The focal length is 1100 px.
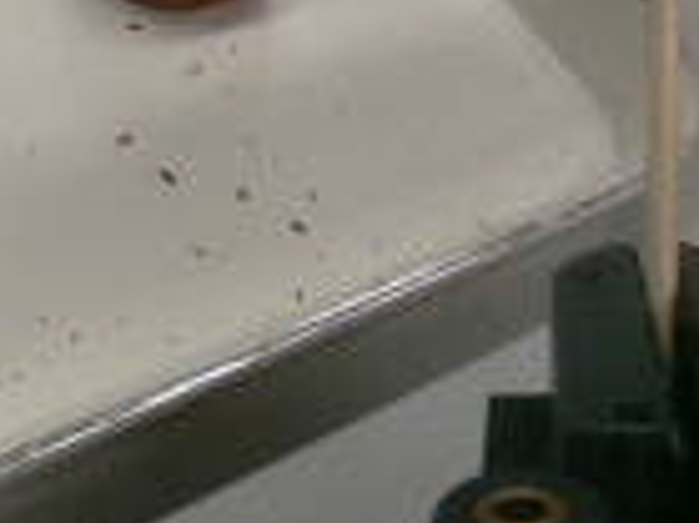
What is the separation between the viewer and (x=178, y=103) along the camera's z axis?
0.170m

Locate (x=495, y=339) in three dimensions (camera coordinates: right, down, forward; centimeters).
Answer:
(2.1, 1.1, 15.5)

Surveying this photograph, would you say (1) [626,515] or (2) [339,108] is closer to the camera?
(1) [626,515]

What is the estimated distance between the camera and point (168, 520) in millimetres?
134

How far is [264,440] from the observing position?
141mm

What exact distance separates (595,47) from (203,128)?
0.222ft

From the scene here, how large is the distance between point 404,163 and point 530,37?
41 mm

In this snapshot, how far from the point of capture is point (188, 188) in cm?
16.1

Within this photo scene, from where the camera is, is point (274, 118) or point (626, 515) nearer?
point (626, 515)

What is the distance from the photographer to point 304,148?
16.8 cm

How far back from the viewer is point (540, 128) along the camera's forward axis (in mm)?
179

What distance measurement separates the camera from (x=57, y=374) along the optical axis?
0.461ft

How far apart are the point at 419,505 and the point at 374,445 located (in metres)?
0.010

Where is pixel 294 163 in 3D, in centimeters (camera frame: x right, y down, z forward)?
(-0.8, -1.4, 16.6)

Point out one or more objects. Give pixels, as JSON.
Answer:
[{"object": "tray", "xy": [98, 404]}]

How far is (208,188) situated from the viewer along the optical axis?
16.1 cm

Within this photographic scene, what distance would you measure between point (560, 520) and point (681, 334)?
0.083 ft

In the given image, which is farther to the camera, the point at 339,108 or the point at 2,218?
the point at 339,108
